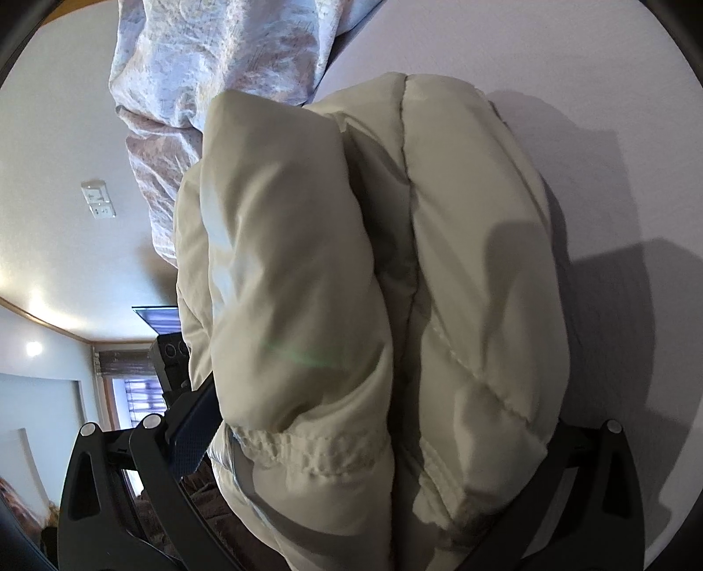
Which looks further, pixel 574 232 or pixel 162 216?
pixel 162 216

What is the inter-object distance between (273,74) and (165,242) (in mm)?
546

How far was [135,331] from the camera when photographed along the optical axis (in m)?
2.196

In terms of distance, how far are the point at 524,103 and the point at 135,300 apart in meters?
1.927

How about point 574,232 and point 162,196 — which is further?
point 162,196

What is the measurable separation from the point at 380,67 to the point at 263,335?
0.201 metres

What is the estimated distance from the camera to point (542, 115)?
69mm

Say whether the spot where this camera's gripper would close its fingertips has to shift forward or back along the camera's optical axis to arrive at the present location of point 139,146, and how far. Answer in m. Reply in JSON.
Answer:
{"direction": "forward", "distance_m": 0.211}

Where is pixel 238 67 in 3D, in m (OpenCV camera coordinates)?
(-0.122, -0.238, 0.204)

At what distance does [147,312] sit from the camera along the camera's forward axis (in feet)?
3.548

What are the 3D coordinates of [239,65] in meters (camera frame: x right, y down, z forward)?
(-0.121, -0.239, 0.203)

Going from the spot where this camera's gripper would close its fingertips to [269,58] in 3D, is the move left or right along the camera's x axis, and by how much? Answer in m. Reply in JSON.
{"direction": "left", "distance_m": 0.091}

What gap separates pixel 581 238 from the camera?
0.213 feet

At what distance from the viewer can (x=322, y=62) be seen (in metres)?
0.216

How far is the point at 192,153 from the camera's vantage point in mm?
355

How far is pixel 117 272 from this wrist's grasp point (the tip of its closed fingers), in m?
1.378

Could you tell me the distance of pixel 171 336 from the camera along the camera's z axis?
29.3cm

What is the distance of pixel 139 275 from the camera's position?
1032 millimetres

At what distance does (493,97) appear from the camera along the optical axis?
86 millimetres

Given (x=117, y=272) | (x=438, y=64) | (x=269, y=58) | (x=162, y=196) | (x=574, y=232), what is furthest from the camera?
(x=117, y=272)

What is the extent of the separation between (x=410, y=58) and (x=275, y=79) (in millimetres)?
185

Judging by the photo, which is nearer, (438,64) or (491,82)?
(491,82)

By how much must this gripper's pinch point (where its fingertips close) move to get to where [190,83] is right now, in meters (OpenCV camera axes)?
(-0.214, -0.304, 0.106)

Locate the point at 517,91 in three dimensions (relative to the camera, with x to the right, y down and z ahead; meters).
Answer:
(0.070, -0.082, 0.075)

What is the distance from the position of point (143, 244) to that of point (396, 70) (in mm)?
1065

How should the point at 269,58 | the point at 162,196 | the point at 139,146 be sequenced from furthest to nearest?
the point at 162,196 > the point at 139,146 > the point at 269,58

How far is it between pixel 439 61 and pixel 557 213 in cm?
11.0
